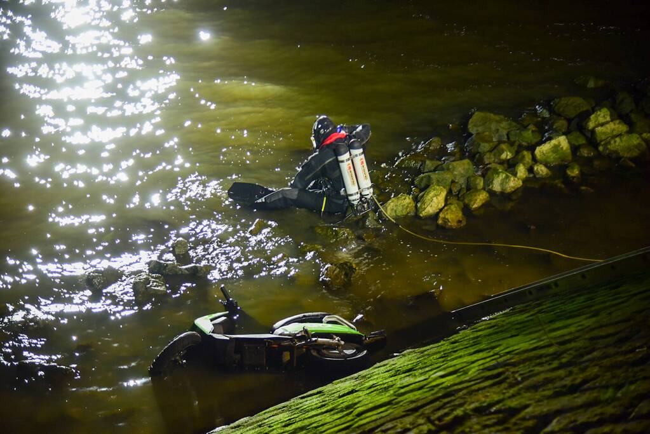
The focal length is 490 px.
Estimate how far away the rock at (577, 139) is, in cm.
891.4
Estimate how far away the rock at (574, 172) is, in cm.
825.0
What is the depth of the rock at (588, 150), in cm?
878.9
